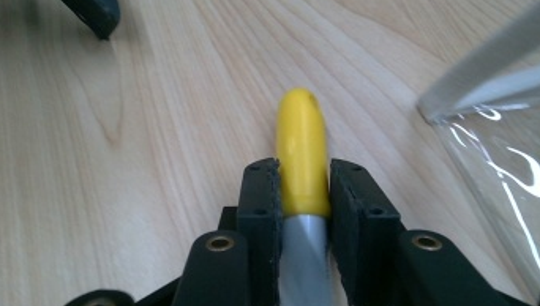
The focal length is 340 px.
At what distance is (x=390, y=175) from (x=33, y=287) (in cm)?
11.8

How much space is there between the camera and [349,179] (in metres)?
0.082

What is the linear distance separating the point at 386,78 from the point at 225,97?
6.5 centimetres

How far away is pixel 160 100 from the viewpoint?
13.4cm

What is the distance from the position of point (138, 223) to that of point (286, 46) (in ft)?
0.301

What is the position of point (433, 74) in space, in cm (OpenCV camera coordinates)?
(6.7, -3.2, 13.9)

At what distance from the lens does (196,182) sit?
0.117 m

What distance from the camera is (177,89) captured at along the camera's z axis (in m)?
0.136

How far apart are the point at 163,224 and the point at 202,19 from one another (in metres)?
0.094

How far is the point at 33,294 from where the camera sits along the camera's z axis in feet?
0.327

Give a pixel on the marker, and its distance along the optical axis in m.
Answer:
(302,153), 0.093 m

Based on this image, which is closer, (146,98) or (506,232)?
(506,232)

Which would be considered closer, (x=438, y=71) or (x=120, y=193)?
(x=120, y=193)

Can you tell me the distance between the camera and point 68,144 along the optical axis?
0.124m

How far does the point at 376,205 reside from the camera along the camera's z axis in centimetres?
7.1

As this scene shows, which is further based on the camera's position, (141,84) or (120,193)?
(141,84)

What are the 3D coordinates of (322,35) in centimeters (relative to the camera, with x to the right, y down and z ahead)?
(2.3, -5.1, 15.0)

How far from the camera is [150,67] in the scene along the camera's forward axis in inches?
5.58
